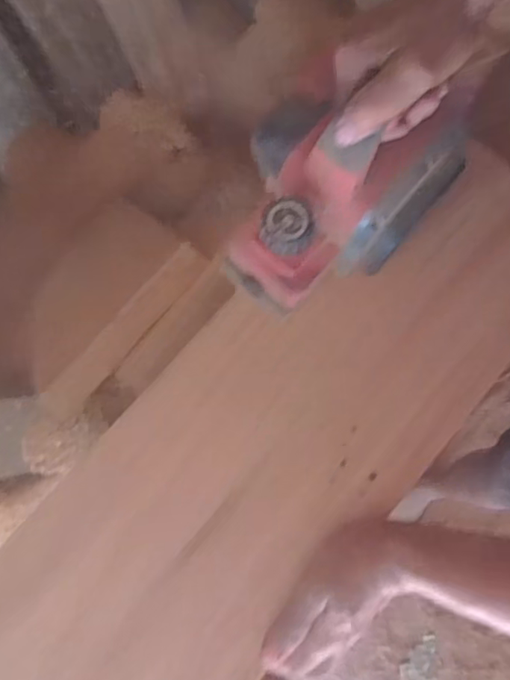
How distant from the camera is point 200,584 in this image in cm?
47.4

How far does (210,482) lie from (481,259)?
0.305 meters

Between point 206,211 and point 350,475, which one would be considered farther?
point 206,211

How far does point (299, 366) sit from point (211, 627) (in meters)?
0.216

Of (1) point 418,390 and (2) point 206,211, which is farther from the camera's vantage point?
(2) point 206,211

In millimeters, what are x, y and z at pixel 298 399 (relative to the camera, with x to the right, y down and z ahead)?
(39, 49, 492)

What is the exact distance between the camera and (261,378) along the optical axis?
49.4cm

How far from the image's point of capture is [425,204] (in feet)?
1.470

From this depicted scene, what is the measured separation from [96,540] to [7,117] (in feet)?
2.725

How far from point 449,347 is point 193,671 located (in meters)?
0.328

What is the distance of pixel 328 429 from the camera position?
487mm

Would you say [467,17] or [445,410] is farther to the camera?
[445,410]

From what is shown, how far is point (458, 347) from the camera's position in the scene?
1.602 ft

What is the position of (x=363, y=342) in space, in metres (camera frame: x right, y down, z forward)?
(0.097, 0.000, 0.498)

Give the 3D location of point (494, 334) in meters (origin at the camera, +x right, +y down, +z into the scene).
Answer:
(0.209, -0.007, 0.486)

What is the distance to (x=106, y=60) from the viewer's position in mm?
993

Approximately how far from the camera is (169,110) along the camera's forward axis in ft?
3.690

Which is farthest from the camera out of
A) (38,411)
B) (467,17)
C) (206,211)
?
(206,211)

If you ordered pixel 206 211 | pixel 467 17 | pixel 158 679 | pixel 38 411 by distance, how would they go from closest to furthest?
pixel 467 17, pixel 158 679, pixel 38 411, pixel 206 211

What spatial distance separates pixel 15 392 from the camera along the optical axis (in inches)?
37.31

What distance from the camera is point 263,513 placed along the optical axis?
0.479m

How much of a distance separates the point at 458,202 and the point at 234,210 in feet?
2.333

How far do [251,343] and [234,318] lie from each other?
27 mm
